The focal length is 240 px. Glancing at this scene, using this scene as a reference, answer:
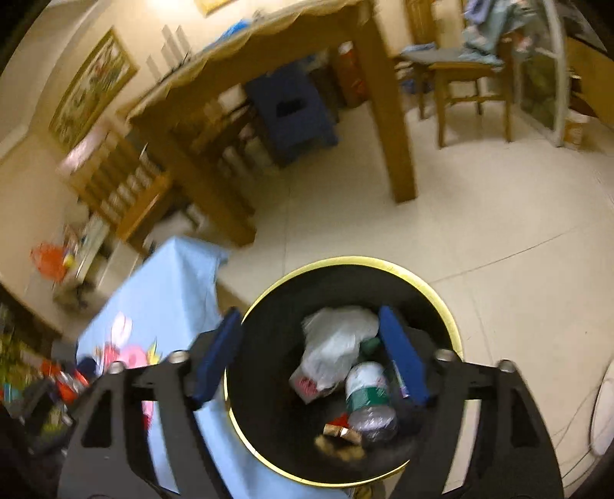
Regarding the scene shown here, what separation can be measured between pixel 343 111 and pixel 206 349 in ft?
6.473

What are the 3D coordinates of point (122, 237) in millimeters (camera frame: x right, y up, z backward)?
(-742, 38, -717)

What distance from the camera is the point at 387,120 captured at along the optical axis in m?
0.601

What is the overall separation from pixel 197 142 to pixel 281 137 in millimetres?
476

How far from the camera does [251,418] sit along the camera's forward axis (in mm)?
211

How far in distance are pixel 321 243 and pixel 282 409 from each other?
671mm

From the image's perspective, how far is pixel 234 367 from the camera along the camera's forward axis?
236 mm

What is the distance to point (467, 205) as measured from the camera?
2.393 ft

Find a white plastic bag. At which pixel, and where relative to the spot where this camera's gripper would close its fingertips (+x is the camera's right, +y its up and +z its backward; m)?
(338, 342), offset (0.038, -0.096, -0.179)

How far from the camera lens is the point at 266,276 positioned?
90.2 cm

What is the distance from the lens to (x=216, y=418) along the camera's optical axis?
0.173m

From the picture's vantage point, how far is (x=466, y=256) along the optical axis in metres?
0.625

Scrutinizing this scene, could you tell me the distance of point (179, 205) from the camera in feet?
4.156

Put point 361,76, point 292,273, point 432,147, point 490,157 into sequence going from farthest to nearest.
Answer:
point 432,147, point 490,157, point 361,76, point 292,273

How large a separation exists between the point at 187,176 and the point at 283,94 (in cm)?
72.6

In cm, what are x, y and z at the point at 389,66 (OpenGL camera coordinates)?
(21.4, 48.8, -47.2)

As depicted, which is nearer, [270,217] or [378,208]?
[378,208]

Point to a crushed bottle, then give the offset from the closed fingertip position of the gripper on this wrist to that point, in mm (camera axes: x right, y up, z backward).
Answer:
(368, 399), offset (74, -158, -119)
